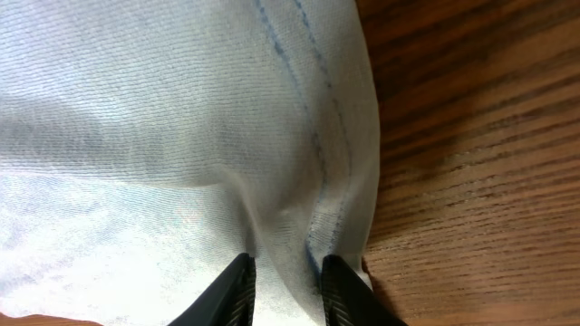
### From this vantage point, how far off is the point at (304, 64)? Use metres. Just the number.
0.063

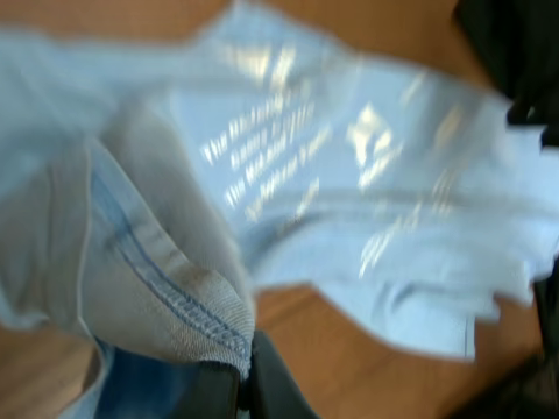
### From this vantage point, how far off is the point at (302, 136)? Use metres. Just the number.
0.311

